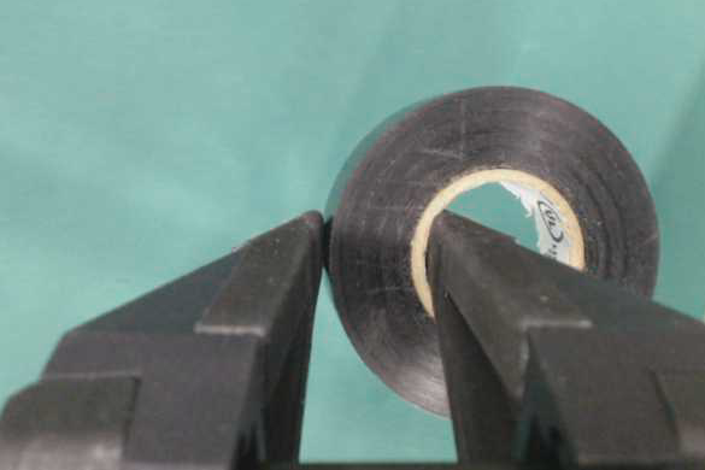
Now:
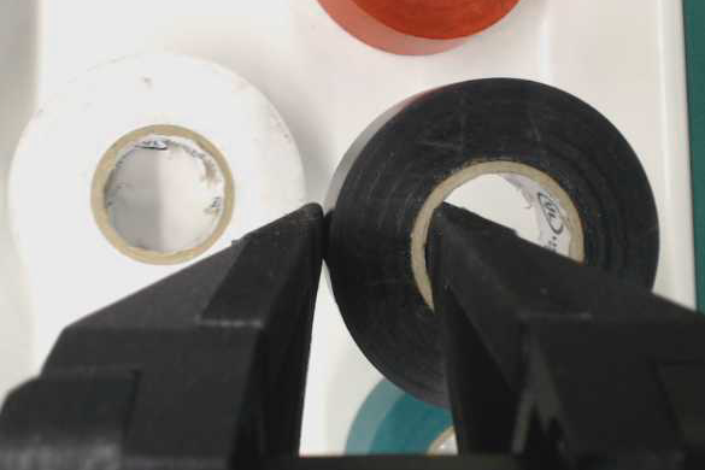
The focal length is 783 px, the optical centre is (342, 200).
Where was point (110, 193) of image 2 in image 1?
out of view
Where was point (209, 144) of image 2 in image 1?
out of view
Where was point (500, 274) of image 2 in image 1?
on the gripper
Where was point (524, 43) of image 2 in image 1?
out of view
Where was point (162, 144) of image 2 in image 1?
out of view
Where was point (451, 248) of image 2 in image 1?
on the gripper
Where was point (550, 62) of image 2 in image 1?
out of view
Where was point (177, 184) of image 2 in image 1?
out of view
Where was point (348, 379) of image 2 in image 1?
out of view
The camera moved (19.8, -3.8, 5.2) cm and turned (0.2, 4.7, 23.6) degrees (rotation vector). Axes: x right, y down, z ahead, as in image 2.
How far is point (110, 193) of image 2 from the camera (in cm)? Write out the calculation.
Match in image 1: out of view, so can't triangulate
Depth by eye ≈ 21.1 cm
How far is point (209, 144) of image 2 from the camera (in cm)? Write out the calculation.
Match in image 1: out of view, so can't triangulate
Depth by eye ≈ 20.7 cm
